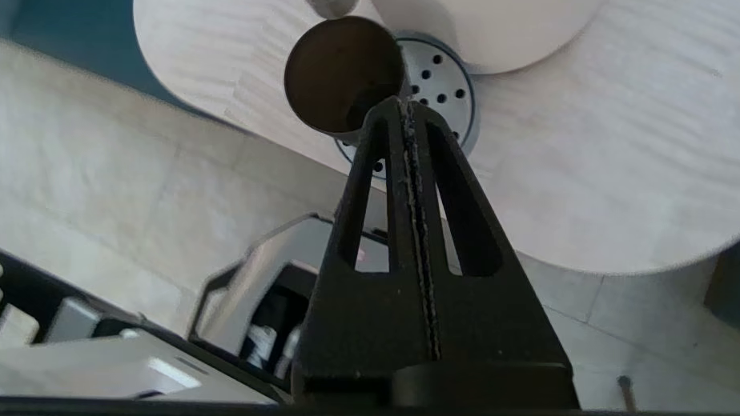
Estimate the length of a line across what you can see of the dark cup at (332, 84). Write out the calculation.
True size ≈ 7.6 cm
Edges: (298, 117), (389, 32)
Apparent size = √((389 − 298)² + (117 − 32)²) = 125 px
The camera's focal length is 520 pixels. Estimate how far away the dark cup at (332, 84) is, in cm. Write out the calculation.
Depth = focal length × true size / apparent size = 520 × 7.6 / 125 = 31.6 cm
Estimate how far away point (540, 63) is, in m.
0.44
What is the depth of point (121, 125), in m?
1.52
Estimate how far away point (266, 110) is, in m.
0.51
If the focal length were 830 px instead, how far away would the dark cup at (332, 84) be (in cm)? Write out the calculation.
Depth = focal length × true size / apparent size = 830 × 7.6 / 125 = 50.5 cm
